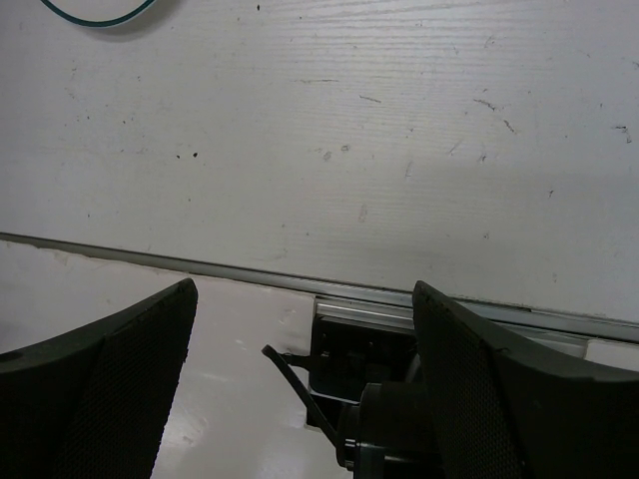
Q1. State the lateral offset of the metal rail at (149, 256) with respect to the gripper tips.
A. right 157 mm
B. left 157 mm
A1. B.

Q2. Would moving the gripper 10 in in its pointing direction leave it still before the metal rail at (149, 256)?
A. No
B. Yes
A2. A.

